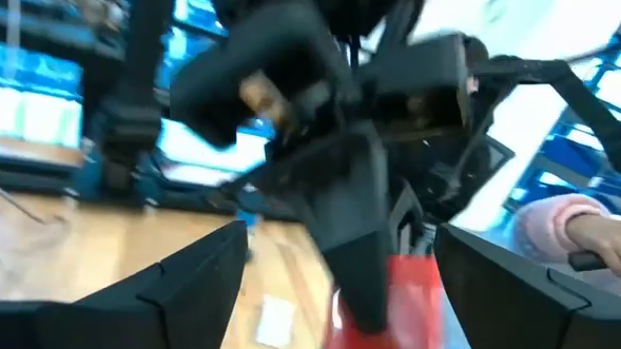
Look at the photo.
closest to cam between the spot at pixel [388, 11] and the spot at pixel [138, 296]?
The spot at pixel [138, 296]
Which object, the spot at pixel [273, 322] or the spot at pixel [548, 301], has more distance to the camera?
The spot at pixel [273, 322]
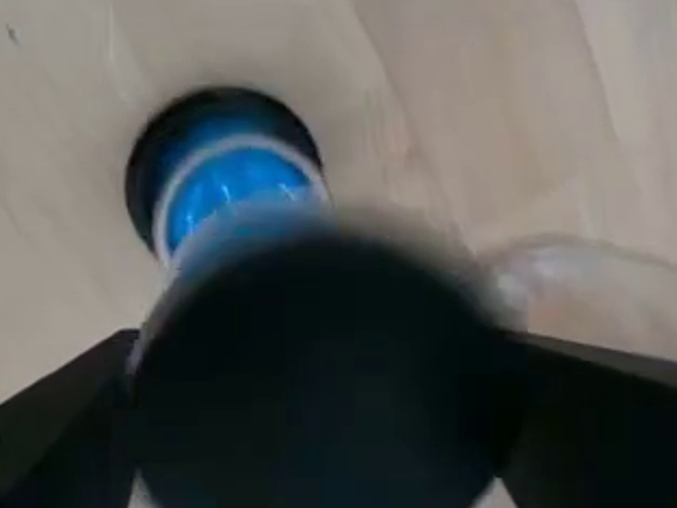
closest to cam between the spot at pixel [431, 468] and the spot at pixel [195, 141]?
The spot at pixel [431, 468]
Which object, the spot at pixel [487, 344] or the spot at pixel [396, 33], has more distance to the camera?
The spot at pixel [396, 33]
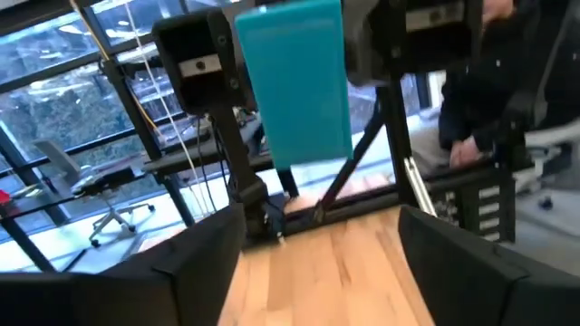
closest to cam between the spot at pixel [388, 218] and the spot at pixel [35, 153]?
The spot at pixel [388, 218]
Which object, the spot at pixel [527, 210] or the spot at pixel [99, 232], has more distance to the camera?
The spot at pixel [99, 232]
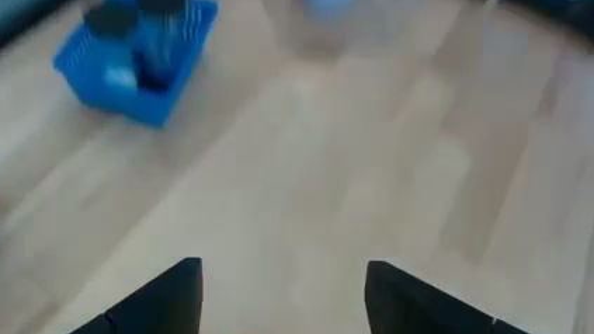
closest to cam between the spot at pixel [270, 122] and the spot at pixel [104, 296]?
The spot at pixel [104, 296]
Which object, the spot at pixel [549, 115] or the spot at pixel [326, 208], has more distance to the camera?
The spot at pixel [549, 115]
